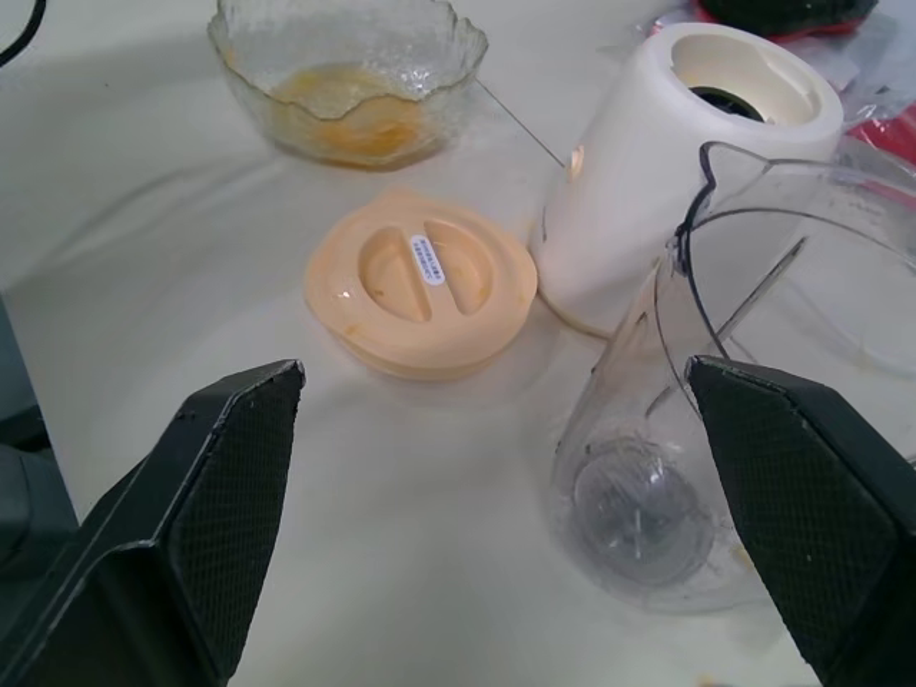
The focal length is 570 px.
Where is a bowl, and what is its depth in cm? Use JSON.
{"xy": [347, 65], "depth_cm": 44.9}
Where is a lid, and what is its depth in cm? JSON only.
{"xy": [422, 294], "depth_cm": 32.3}
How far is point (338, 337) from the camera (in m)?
0.315
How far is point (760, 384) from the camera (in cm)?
8.1
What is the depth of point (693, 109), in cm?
25.5
